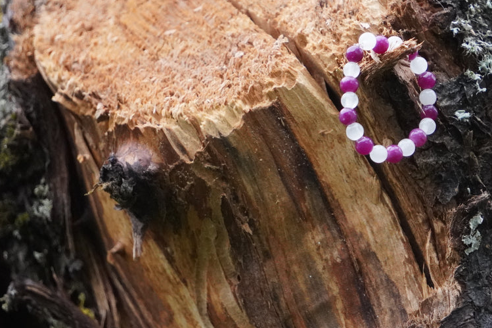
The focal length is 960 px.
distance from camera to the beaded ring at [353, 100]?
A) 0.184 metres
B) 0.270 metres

A

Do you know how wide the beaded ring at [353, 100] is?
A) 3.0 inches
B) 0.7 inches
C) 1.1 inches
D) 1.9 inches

B

